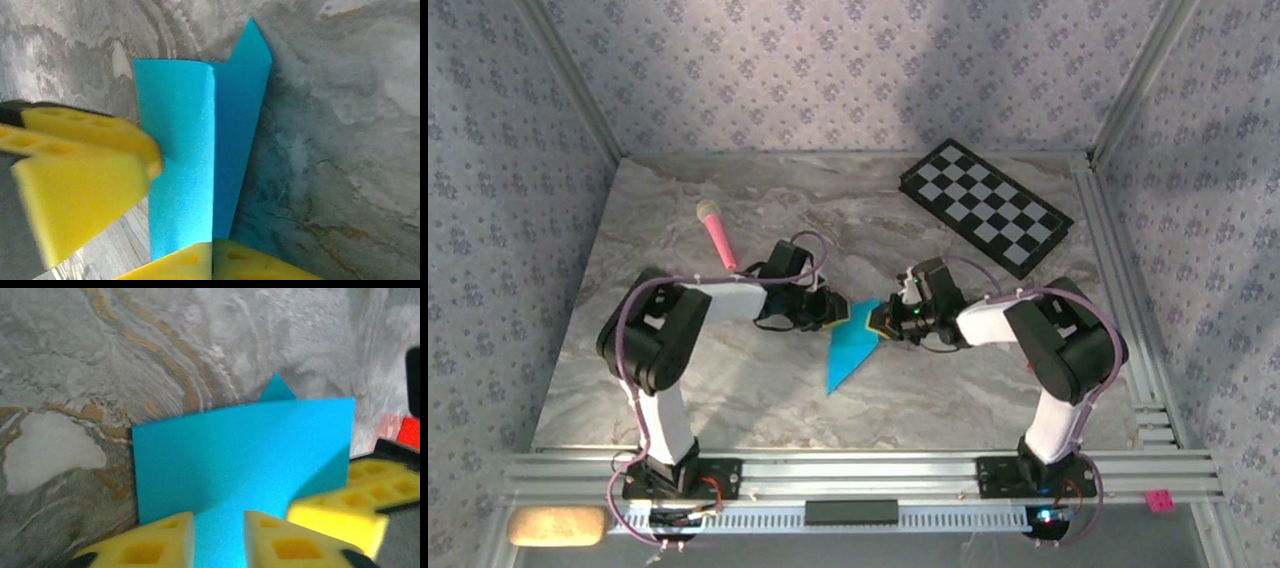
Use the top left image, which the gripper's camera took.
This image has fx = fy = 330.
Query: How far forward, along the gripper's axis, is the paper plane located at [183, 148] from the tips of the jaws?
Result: 2.8 cm
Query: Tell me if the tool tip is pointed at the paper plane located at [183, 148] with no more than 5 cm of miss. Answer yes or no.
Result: Yes
